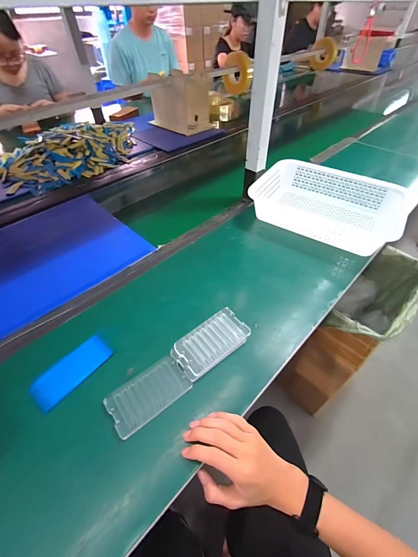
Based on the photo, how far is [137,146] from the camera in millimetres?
1089

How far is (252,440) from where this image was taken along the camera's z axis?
0.353m

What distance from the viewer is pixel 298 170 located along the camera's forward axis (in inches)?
30.80

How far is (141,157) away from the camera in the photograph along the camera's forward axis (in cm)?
102.8

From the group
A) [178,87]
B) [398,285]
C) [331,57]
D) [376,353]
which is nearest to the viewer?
[398,285]

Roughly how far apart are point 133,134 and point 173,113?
0.203 meters

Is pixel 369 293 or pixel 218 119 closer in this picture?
pixel 369 293

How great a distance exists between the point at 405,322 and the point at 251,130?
61.9 cm

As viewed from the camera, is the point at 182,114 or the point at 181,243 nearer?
the point at 181,243

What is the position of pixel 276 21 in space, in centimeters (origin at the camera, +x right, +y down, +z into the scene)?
(13.2, -49.8, 49.7)

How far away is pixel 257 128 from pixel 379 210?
1.342ft

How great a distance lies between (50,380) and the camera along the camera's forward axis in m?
0.405

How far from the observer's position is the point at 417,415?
1.108 m

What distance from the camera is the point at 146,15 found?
1610 millimetres

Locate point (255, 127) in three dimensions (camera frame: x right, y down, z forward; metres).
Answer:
(0.114, -0.372, 0.629)

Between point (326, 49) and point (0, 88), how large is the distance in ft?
6.741

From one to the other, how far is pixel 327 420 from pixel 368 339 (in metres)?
0.548

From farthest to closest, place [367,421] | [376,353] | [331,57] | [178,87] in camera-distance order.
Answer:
[331,57], [376,353], [178,87], [367,421]

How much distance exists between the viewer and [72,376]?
41.4 centimetres

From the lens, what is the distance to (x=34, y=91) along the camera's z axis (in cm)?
129.1

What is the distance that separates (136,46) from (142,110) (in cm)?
36.6

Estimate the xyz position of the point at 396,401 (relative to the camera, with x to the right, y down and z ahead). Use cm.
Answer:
(86.2, 56.4, 117.7)
